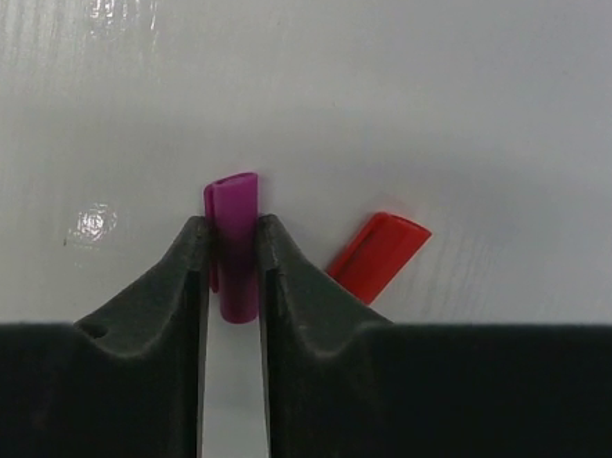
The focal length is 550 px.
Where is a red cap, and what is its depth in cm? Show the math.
Location: (389, 238)
Edges: (358, 234), (399, 271)
Apparent size = √((399 - 358)² + (271 - 234)²) = 55 px
True size ≈ 1.5 cm
Depth = focal length × true size / apparent size = 550 × 1.5 / 55 = 15.0 cm
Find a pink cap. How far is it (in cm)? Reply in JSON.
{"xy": [230, 197], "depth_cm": 14.1}
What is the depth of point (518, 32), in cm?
13.6
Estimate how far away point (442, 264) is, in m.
0.154
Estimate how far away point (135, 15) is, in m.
0.136
